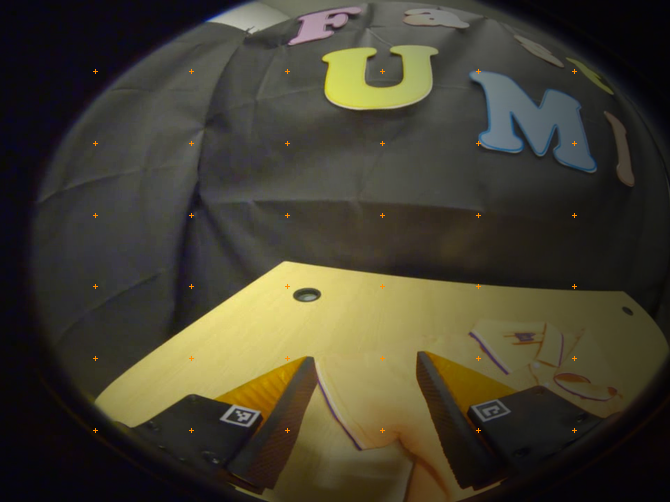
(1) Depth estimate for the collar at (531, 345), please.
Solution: 20.3cm
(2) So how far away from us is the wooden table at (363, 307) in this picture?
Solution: 38.7cm
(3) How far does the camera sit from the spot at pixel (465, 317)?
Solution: 32.5cm
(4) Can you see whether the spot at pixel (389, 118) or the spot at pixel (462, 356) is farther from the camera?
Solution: the spot at pixel (389, 118)
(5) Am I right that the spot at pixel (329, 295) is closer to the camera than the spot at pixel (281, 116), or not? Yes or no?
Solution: yes
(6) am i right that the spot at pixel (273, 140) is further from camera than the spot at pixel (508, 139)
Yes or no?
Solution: yes
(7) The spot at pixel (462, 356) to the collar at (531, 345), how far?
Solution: 12.4cm
